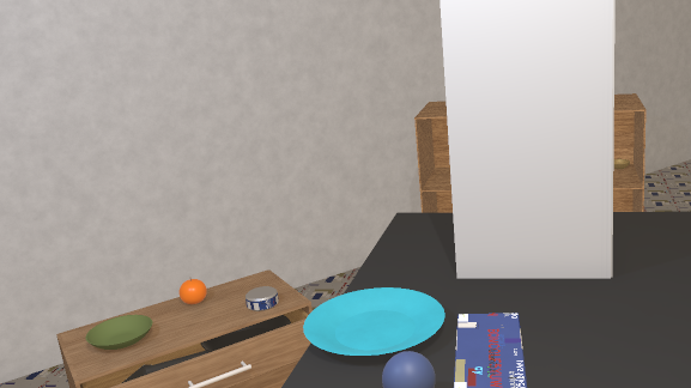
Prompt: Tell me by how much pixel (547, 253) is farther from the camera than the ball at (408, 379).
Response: ~317 mm

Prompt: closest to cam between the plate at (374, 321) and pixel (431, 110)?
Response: the plate at (374, 321)

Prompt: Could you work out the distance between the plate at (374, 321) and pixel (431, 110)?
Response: ~1748 mm

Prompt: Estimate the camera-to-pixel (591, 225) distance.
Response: ~1118 mm

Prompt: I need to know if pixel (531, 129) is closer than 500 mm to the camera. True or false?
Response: false

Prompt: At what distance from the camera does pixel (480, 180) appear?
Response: ~1140 mm

